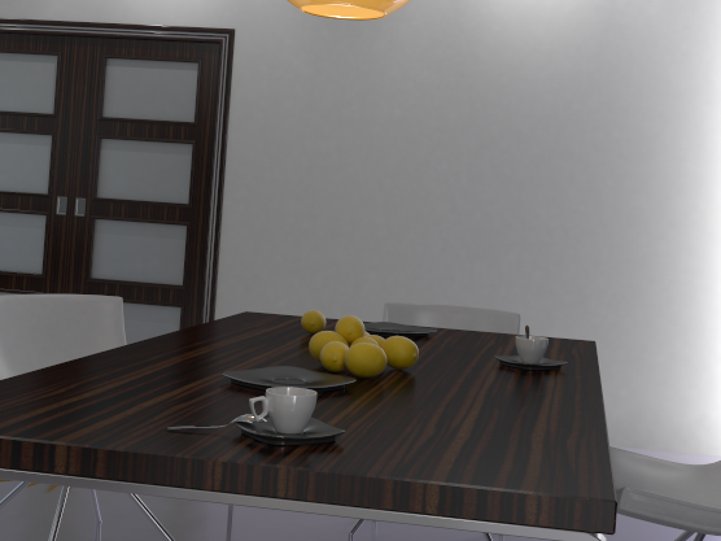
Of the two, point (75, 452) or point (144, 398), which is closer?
point (75, 452)

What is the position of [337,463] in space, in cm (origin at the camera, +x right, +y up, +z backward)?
(-3, -28, -168)

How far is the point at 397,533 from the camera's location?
414 cm

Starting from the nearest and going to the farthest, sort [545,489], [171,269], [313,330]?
[545,489], [313,330], [171,269]

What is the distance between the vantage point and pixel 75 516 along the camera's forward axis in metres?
4.11

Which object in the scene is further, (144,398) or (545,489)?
(144,398)

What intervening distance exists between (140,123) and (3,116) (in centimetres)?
82

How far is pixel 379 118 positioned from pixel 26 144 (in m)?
2.03

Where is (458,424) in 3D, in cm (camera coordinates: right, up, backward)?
(17, -27, -203)

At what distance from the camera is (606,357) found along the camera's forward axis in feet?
19.5

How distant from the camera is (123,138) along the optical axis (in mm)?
6404

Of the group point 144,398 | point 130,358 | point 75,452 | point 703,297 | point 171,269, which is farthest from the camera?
point 171,269

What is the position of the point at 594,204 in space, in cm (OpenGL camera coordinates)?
(122, 34, -592)

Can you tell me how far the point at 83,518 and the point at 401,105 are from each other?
288 cm

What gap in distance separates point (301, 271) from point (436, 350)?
10.6ft

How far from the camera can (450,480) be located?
162cm

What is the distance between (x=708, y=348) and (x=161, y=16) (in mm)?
3426

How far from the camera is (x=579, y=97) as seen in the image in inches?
233

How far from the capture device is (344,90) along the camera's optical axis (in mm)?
6142

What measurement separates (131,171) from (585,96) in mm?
2522

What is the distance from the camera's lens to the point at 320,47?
20.2 feet

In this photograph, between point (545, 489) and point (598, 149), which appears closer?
point (545, 489)

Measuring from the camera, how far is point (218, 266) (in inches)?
249
